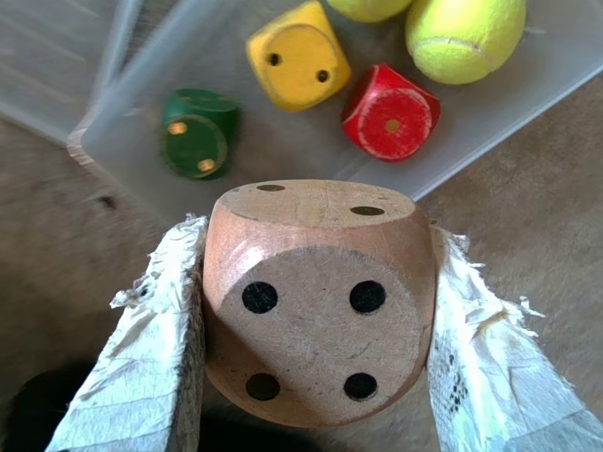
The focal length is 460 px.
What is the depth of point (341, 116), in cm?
33.3
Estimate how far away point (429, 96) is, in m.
0.291
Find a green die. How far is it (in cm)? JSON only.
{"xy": [199, 112], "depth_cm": 30.7}
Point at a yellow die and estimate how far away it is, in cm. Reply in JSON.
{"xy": [295, 55], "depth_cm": 28.0}
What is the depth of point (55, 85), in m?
0.353
